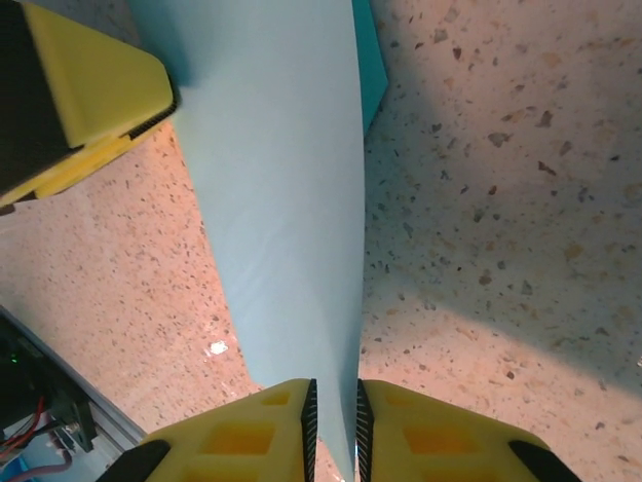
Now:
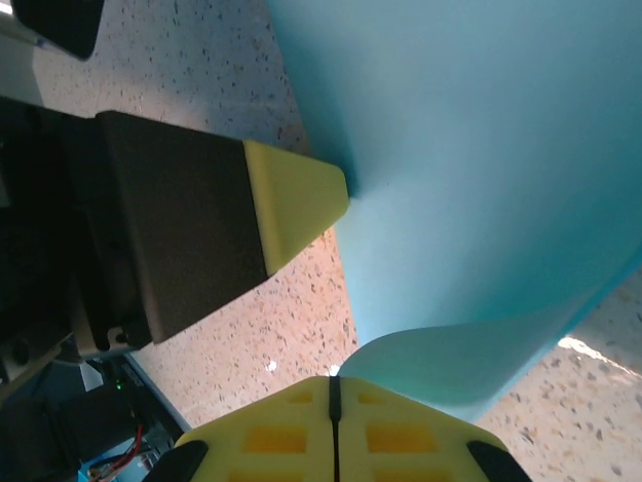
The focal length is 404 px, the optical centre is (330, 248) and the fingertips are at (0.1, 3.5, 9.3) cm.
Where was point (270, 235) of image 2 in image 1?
[67, 106]
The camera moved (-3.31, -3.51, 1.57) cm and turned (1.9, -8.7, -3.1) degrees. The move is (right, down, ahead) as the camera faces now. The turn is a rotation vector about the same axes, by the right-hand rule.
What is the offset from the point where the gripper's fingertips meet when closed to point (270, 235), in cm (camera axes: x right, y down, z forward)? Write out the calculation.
Match in image 1: (67, 106)
Lens distortion: small
Corrected for the turn = (67, 106) rotated by (-1.9, 8.7, 3.1) degrees = (156, 120)
Parallax in y = 120 - 235 = -115 px
Pixels from centre = 120 - 248 = -128 px
Depth = (focal length * move down - pixels from centre * move ahead) / parallax = (404 * (-3.51) - (-128) * 1.57) / (-115) = (-1418.04 - (-200.96)) / (-115) = -1217.08 / (-115) = 10.6 cm
Right of the camera = (x - centre x) * depth / focal length = (270 - 330) * 10.6 / 404 = -1.6 cm
Down from the camera = (y - centre y) * depth / focal length = (235 - 248) * 10.6 / 404 = -0.3 cm
From the fingertips = (right, down, depth) - fingertips = (-1.6, -0.3, 10.6) - (0.1, 3.5, 9.3) = (-1.7, -3.8, 1.3) cm
Would closing now pinch that exact spot? no
